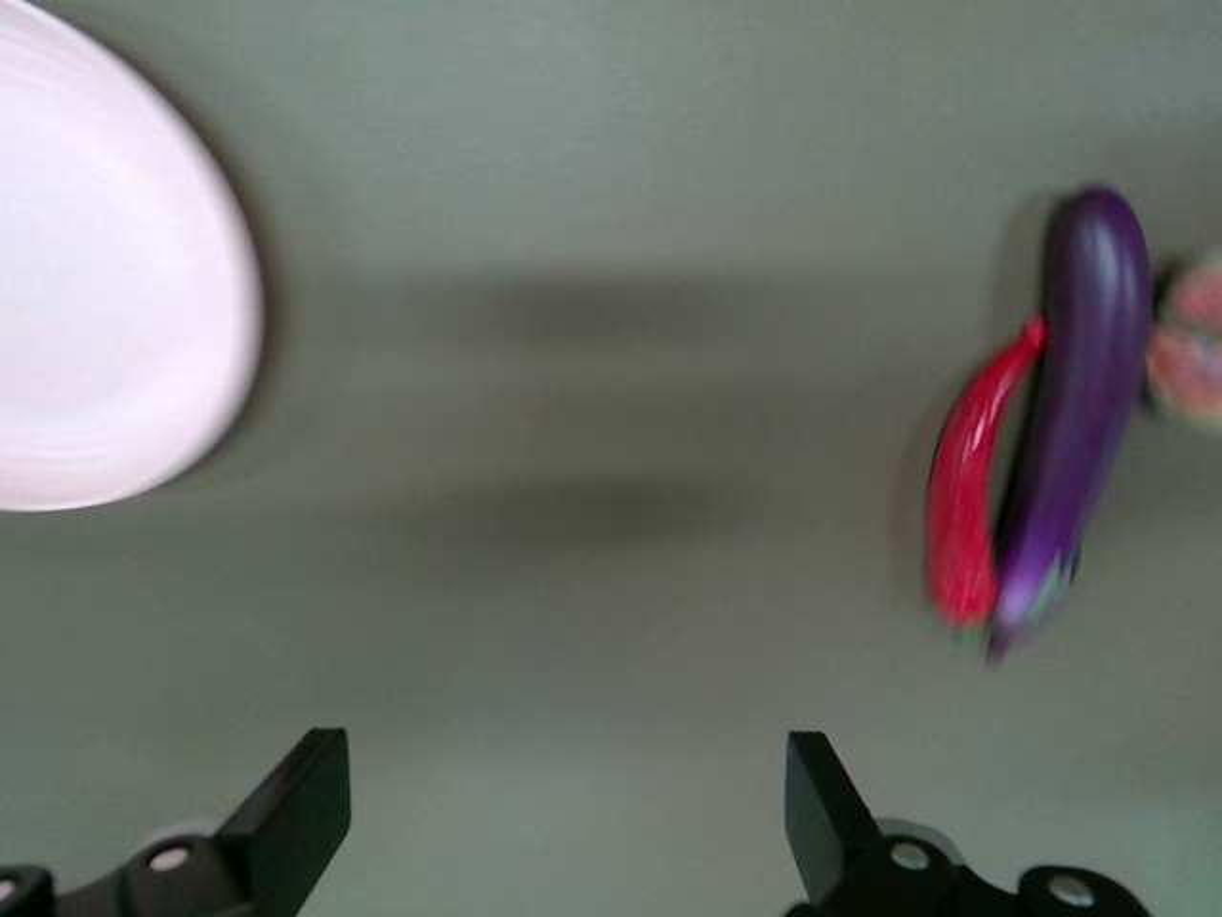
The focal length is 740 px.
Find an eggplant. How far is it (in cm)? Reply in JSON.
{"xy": [1100, 291], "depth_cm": 32.0}
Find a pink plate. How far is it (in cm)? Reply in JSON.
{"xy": [128, 304], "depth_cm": 30.5}
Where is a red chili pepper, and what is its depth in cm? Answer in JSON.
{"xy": [961, 558], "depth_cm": 38.4}
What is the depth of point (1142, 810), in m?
0.50
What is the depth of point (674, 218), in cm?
32.3
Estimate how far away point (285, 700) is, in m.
0.39
